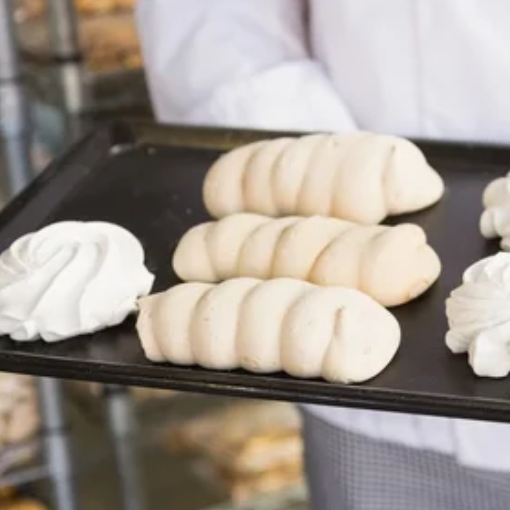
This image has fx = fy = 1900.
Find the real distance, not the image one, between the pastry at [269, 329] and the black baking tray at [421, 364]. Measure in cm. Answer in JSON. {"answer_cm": 8.4}
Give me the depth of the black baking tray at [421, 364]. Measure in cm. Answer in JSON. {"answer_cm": 101.7}
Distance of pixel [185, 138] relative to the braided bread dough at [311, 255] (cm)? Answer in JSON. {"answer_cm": 17.8}
